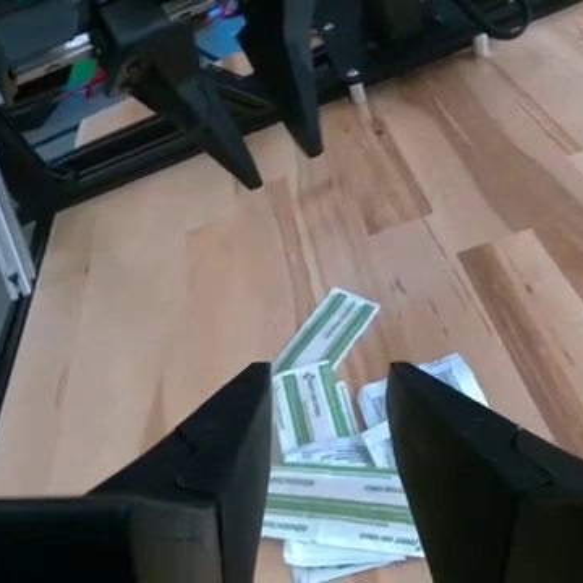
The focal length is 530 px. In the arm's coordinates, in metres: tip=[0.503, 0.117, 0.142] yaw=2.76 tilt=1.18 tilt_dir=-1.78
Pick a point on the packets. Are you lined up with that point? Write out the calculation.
Packets: pixel (344, 476)
Going straight down, the gripper lands at: (453, 579)
Gap right in the image ≈ -0.037 m
Gap up in the image ≈ 0.044 m
Image right, in the arm's axes = (cos(yaw), sin(yaw)) = (cos(2.76), sin(2.76)) = (-0.928, 0.372)
Image up, in the arm's axes = (-sin(yaw), cos(yaw)) = (-0.372, -0.928)
Move = gap right × image right + gap up × image up = -0.037 × (-0.928, 0.372) + 0.044 × (-0.372, -0.928) = (0.018, -0.055) m
Goal = tip + move = (0.503, 0.117) + (0.018, -0.055) = (0.521, 0.062) m
Distance to move = √(0.018² + (-0.055)²) = 0.058 m
Lined up (within 0.02 m)? 0.058 ≥ 0.02, so no
